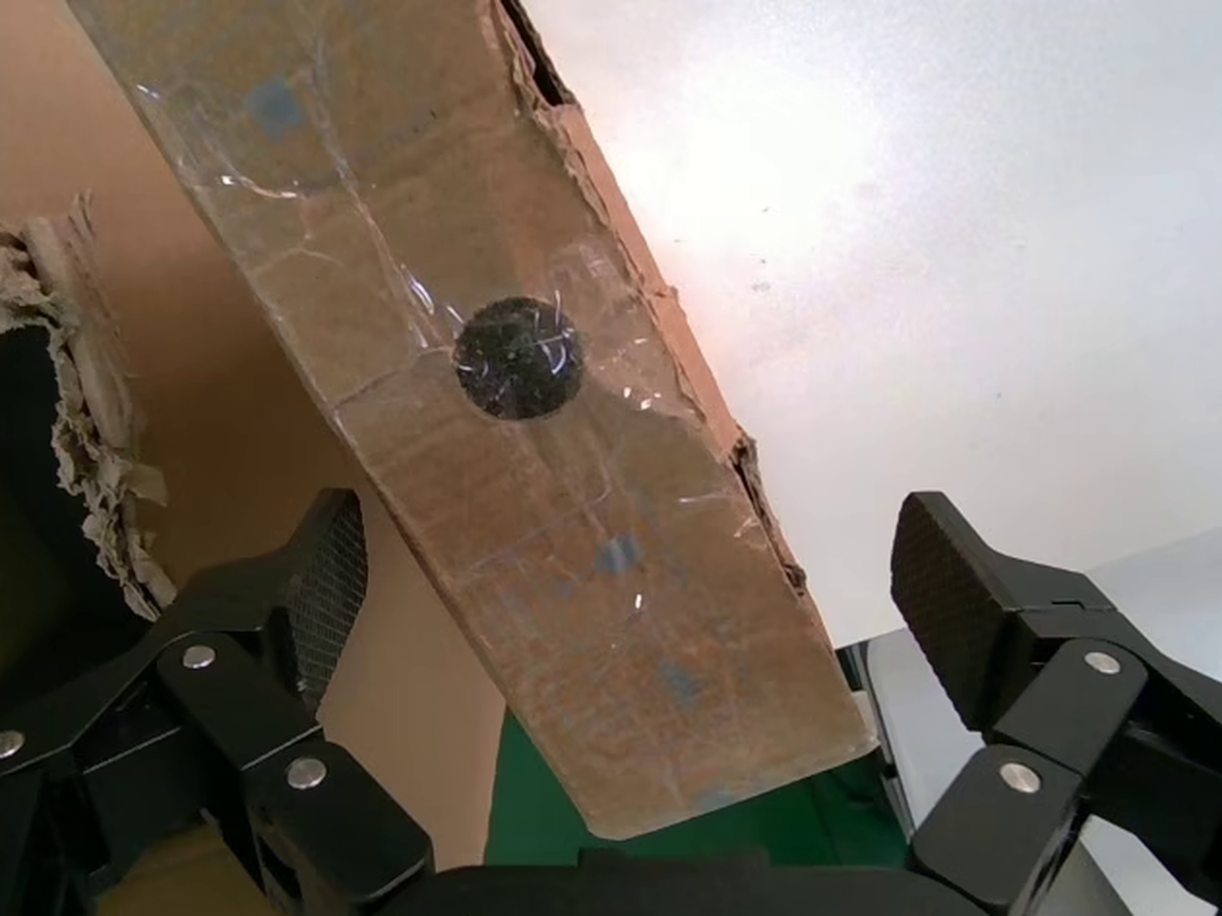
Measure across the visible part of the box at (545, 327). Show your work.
Physical size ≈ 5.5 cm
Opposite edges: (351, 449), (651, 261)
Size in pixels = √((651 - 351)² + (449 - 261)²) = 354 px
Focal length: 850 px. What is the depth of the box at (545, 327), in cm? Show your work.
Distance from the camera = focal length · physical size / size in pixels = 850 · 5.5 / 354 = 13.2 cm
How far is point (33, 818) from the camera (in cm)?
8.3
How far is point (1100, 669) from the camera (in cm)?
10.2
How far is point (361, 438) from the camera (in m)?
0.132
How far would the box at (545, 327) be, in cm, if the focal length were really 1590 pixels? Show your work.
Distance from the camera = focal length · physical size / size in pixels = 1590 · 5.5 / 354 = 24.7 cm
